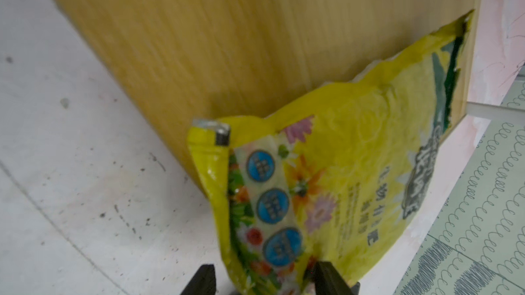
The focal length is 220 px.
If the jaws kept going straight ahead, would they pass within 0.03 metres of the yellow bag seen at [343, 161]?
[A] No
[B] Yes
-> [A]
